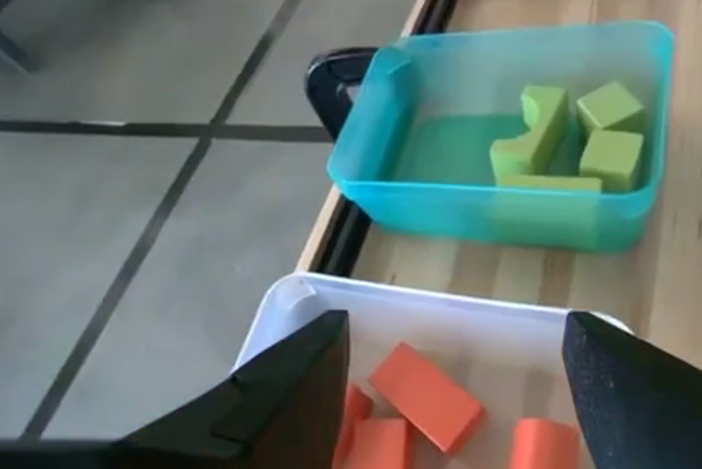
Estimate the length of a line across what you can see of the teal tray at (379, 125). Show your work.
Real size ≈ 13.7 cm
Edge pixels: (489, 241), (508, 29)
Size in pixels = √((508 - 489)² + (241 - 29)²) = 213 px
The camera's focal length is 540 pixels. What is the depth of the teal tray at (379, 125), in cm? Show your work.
Depth = focal length × real size / size in pixels = 540 × 13.7 / 213 = 34.7 cm
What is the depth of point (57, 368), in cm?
158.0
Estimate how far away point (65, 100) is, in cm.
249.4
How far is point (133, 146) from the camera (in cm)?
209.8
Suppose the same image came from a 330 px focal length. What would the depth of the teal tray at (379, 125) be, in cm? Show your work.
Depth = focal length × real size / size in pixels = 330 × 13.7 / 213 = 21.2 cm
